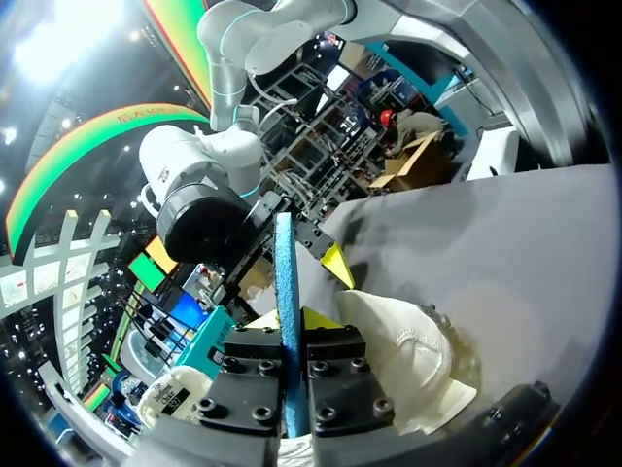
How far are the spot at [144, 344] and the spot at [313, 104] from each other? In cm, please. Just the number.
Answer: 678.9
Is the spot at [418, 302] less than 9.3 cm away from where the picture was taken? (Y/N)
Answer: N
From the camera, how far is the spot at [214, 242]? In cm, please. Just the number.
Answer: 17.6
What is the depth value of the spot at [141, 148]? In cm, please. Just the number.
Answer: 25.1
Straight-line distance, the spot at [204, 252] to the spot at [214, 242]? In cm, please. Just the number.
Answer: 1.3
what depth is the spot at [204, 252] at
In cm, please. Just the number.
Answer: 17.1
